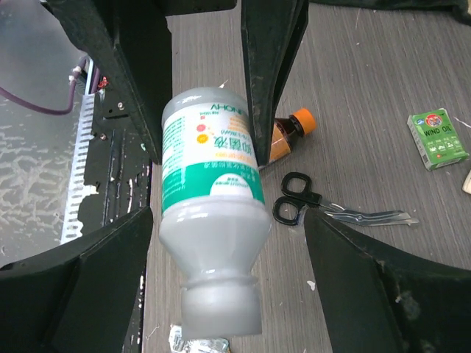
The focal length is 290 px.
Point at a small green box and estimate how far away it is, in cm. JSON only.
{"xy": [436, 137], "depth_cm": 29.5}
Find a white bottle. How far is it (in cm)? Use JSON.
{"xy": [216, 223], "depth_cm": 10.0}
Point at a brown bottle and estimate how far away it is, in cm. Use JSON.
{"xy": [293, 128], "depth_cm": 32.3}
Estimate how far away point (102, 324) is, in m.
0.095
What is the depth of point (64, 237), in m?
0.388
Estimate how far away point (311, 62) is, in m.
0.384
